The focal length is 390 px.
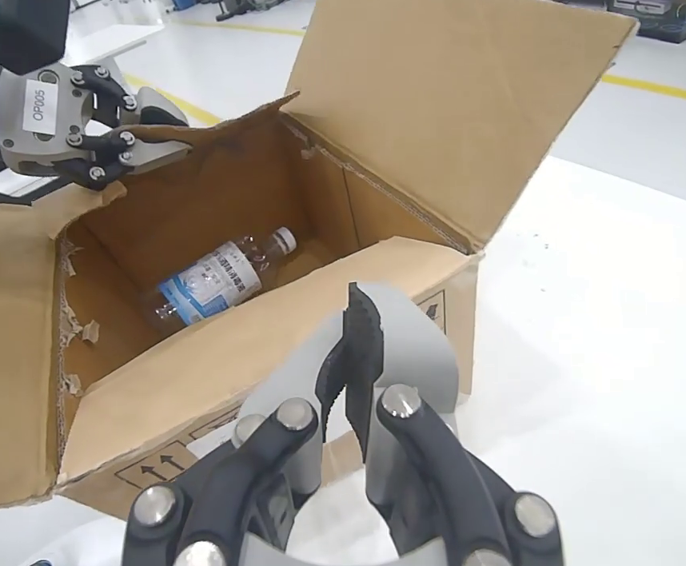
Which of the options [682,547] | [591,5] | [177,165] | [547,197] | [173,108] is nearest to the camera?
[682,547]

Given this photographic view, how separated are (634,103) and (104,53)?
7.679 ft

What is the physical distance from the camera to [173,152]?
30.0 centimetres

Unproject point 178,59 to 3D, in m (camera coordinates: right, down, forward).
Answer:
(-1.670, -2.228, 3.955)

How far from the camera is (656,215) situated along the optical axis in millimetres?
407

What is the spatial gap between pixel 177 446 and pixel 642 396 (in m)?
0.334

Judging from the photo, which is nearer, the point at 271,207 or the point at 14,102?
the point at 14,102

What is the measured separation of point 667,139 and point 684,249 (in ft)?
5.078

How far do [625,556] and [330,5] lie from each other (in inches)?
19.18

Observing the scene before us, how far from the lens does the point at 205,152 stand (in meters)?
0.356

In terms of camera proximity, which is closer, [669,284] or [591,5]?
[669,284]

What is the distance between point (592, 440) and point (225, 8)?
19.257ft

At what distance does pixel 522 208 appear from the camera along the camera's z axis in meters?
0.463

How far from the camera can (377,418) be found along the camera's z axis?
0.265 feet

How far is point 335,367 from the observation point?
0.104 metres

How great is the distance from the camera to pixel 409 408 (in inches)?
3.15

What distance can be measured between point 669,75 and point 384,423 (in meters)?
2.555

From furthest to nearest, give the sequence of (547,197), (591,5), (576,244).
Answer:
(591,5)
(547,197)
(576,244)

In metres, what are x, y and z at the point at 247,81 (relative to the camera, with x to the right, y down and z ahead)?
(-0.748, -1.519, 3.002)

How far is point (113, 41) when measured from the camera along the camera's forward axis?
1.840 m

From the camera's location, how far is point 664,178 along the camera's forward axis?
1.322 metres

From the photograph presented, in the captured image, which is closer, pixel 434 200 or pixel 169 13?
pixel 434 200

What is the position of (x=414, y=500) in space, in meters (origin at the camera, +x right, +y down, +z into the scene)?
(0.014, 0.044, 0.074)
